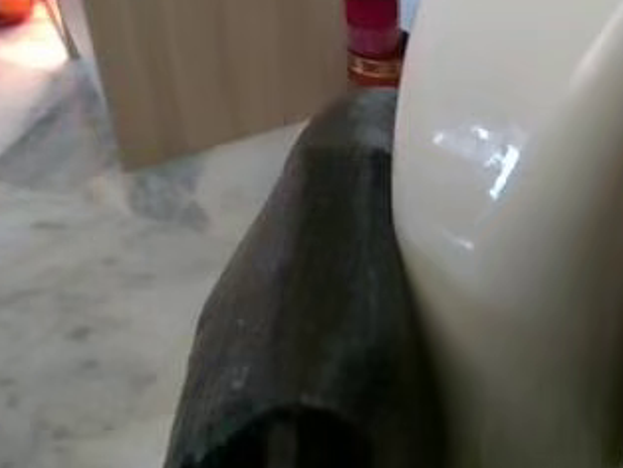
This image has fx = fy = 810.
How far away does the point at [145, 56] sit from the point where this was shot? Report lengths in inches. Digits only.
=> 45.3
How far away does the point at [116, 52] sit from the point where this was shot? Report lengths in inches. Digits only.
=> 44.4
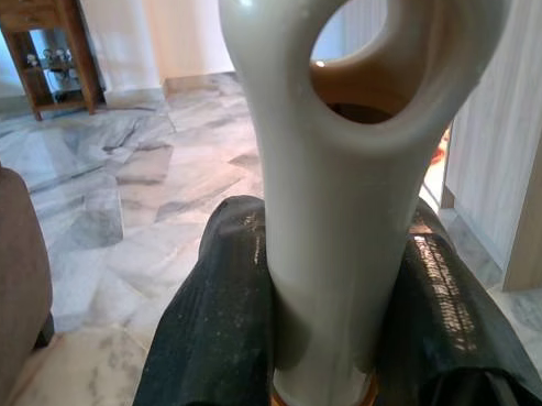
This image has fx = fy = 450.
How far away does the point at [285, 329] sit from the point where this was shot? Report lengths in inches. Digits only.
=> 2.8
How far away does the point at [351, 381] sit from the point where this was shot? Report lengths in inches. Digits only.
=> 3.1
